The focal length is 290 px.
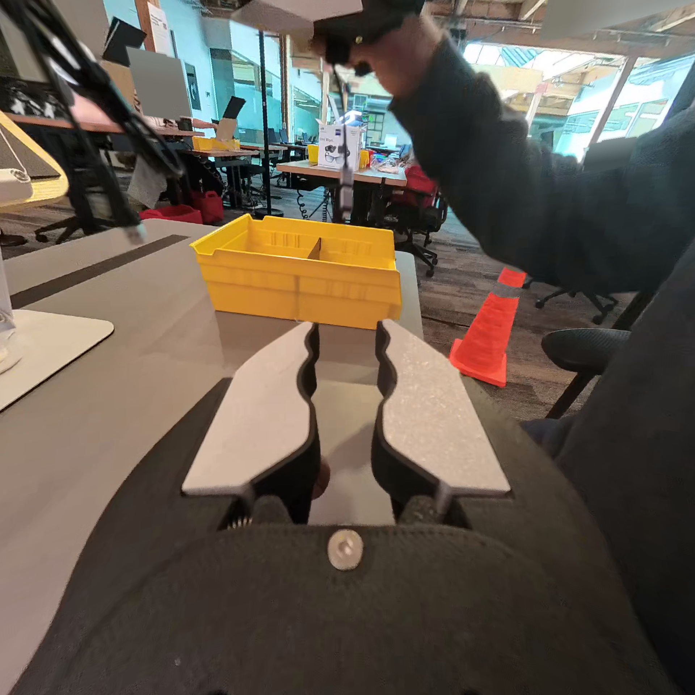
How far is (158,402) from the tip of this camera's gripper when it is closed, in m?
0.26

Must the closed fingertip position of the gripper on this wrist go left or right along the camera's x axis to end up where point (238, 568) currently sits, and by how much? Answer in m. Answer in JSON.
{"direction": "left", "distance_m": 0.018}

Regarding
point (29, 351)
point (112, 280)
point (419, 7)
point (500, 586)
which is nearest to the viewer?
point (500, 586)

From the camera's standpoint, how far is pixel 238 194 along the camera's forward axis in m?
3.92

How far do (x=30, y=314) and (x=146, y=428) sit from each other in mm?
294

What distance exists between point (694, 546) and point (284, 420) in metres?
0.22

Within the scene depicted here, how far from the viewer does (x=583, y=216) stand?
0.977ft

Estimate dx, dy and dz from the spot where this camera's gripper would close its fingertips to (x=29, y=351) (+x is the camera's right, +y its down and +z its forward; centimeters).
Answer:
(-36.5, 1.5, 19.1)

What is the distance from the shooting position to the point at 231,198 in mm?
3985

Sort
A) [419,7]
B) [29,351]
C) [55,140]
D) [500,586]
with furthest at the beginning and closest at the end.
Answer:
[55,140]
[29,351]
[419,7]
[500,586]

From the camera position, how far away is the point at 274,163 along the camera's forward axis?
4.76 m

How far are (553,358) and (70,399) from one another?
52.0 cm

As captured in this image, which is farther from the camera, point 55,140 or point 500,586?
point 55,140

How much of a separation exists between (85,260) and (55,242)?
2.77m

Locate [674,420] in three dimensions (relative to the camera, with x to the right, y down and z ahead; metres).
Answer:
(0.203, 0.045, 0.181)

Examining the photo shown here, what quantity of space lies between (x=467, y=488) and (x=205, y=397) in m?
0.07

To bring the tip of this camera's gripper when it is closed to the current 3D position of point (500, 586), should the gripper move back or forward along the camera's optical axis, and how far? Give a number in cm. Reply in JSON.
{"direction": "back", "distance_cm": 9.8}

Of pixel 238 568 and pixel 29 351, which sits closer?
pixel 238 568

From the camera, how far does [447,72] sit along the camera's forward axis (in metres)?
0.28

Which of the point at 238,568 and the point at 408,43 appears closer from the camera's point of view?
the point at 238,568

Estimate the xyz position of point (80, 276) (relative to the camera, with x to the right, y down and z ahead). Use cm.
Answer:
(-46.2, -12.3, 50.5)

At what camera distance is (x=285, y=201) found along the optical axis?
4683 millimetres

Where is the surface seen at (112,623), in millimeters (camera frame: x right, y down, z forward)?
(-34, 39, 41)

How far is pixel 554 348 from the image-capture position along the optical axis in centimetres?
34.5

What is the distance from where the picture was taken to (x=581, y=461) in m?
0.23

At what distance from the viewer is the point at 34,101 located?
1.80 metres

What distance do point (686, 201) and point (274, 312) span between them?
45.1 cm
